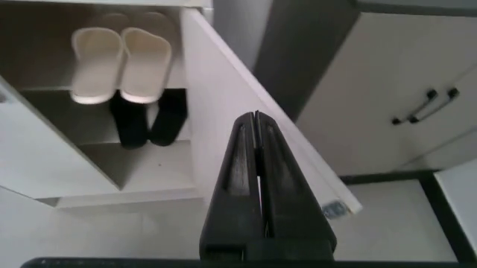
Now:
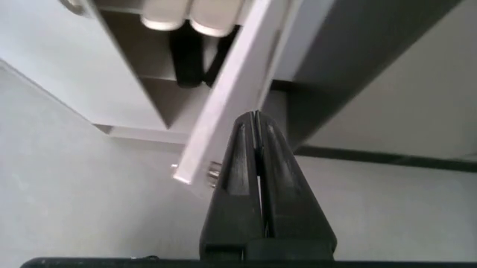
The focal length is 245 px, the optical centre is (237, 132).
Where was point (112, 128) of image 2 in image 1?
[58, 200]
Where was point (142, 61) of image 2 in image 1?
[84, 128]
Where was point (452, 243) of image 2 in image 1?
[410, 250]
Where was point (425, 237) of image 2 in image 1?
[387, 249]
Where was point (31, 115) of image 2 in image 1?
out of view
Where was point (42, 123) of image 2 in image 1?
out of view
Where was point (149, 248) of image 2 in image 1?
out of view
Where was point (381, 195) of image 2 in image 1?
[340, 217]
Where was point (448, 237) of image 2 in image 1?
[406, 244]
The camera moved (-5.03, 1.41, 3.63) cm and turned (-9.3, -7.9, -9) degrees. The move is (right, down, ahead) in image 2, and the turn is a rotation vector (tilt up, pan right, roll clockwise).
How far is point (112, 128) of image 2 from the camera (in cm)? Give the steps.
Match in image 1: (58, 200)
Lens distortion: small
Corrected for the turn = (58, 200) rotated by (9.3, 7.9, 9) degrees = (104, 132)
Shift in x = 104 - 112 = -8 px, too small to triangulate
Depth ≈ 94.4 cm
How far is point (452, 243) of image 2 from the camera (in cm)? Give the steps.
Match in image 1: (410, 250)
Lens distortion: small
Corrected for the turn = (410, 250) rotated by (9.3, 7.9, 9) degrees = (431, 242)
Shift in x = 431 - 452 = -21 px
Pixels from centre = 431 - 237 = 194 px
Depth = (focal length * move right - pixels from centre * move ahead) / shift = (245 * (-5.03) - 194 * 3.63) / (-21) = (-1232.35 - 704.22) / (-21) = -1936.57 / (-21) = 92.2 cm
